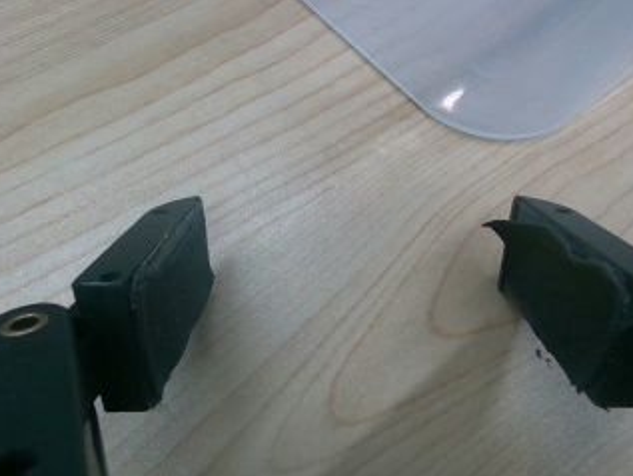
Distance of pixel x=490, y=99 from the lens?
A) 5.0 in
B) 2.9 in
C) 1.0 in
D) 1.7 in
A)
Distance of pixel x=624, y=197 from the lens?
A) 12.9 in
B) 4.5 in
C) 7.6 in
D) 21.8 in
B)
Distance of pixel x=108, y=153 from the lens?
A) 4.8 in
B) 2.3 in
A)
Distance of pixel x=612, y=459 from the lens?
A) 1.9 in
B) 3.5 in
B)
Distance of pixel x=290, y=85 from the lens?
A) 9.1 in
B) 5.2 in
B)
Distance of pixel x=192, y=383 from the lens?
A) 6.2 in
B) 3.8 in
B)
